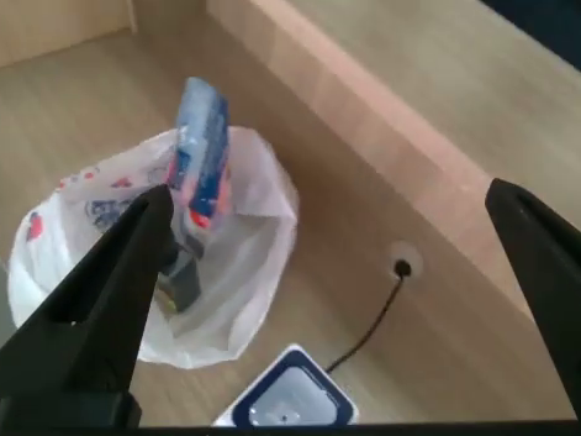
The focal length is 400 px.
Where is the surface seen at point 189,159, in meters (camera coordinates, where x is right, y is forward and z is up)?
(-0.106, 0.422, 0.061)

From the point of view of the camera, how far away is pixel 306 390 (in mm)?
389

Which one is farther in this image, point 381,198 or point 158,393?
point 381,198

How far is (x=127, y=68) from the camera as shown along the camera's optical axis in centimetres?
61.8

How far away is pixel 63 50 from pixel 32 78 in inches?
2.78

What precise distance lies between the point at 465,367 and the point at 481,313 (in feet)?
0.24

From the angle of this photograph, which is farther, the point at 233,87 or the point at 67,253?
the point at 233,87

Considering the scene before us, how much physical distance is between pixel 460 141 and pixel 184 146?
0.27m

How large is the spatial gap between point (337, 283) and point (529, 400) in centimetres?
26.2

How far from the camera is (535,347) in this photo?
49.7cm

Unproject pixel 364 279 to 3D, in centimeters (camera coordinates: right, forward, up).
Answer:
(9.5, 51.5, -7.8)

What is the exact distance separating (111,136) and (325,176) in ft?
0.98

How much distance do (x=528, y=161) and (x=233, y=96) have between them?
0.44 m

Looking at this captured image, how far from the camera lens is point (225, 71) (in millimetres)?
641

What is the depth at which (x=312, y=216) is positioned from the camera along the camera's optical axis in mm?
546

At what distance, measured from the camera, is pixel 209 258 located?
481 millimetres

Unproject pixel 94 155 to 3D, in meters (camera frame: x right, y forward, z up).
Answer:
(-0.261, 0.537, 0.084)

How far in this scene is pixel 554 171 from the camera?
308 millimetres

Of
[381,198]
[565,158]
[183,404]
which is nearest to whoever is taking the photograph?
[565,158]

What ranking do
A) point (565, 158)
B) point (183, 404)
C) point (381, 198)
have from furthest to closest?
1. point (381, 198)
2. point (183, 404)
3. point (565, 158)

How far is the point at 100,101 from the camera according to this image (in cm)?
58.0

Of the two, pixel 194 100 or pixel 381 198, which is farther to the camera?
pixel 381 198

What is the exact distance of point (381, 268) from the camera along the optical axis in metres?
0.52
